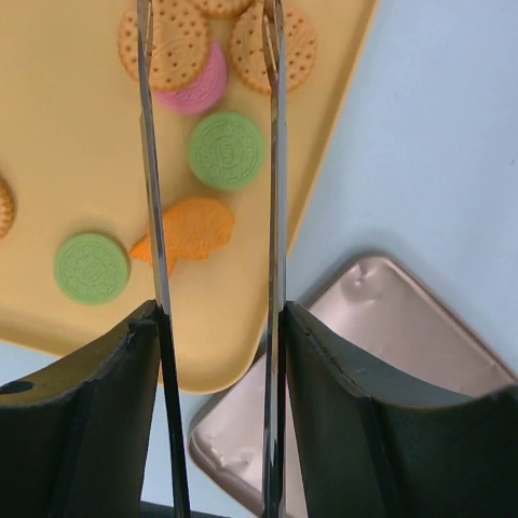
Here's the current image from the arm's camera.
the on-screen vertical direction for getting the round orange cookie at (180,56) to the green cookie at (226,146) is down
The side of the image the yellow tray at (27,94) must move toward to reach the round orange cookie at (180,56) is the right.
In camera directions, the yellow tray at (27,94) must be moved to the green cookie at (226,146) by 111 mm right, 29 mm down and 2 mm forward.
